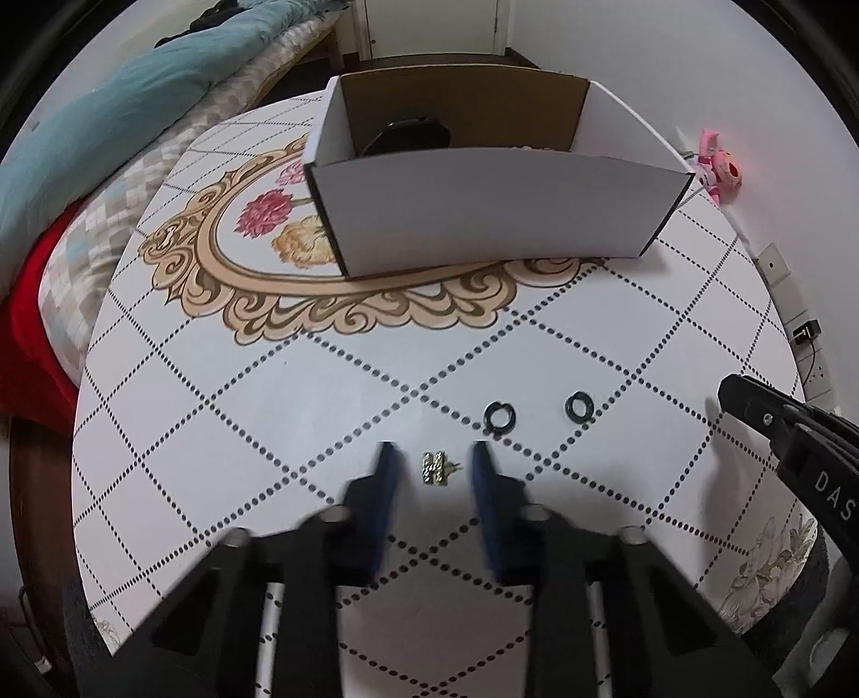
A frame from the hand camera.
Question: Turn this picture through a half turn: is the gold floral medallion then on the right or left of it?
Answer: Right

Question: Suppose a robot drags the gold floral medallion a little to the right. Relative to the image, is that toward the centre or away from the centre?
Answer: Toward the centre

